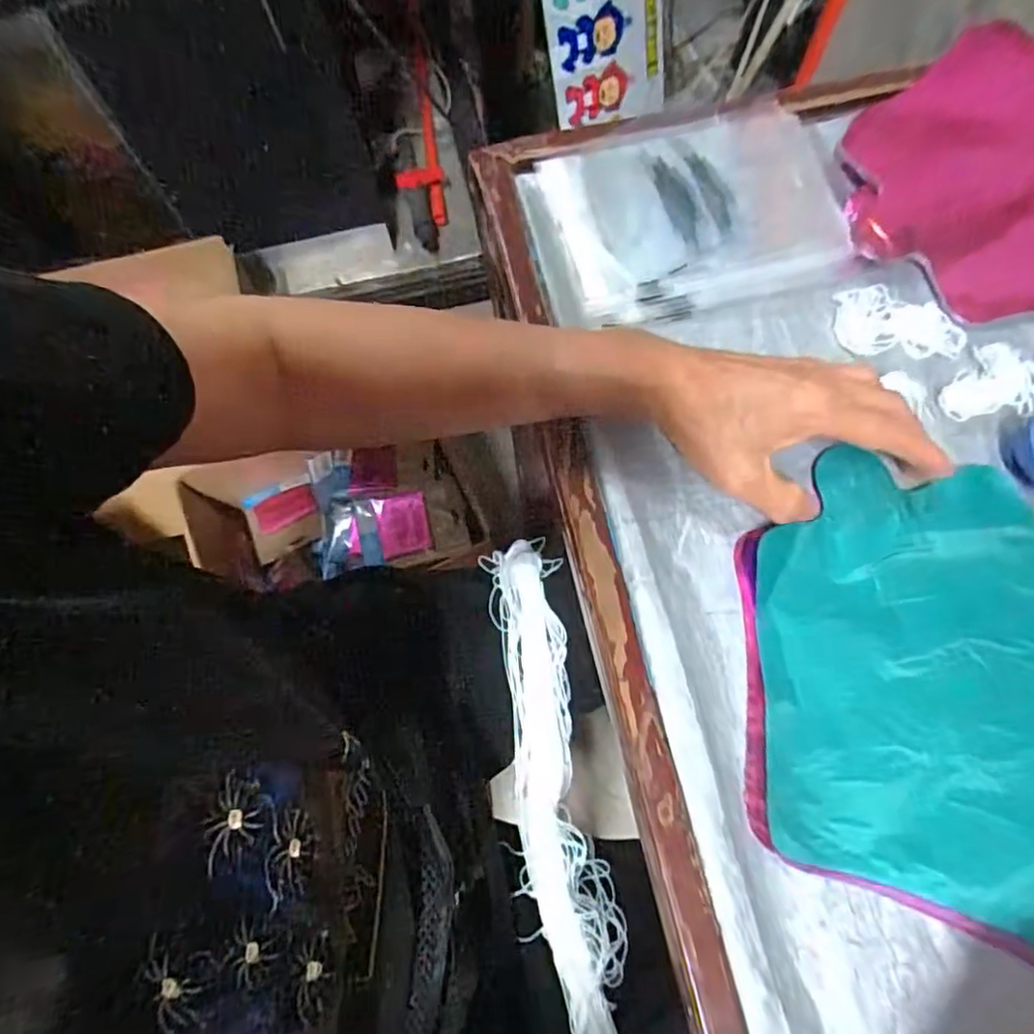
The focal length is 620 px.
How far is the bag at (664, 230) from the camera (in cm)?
42.9
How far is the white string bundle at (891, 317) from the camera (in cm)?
39.1
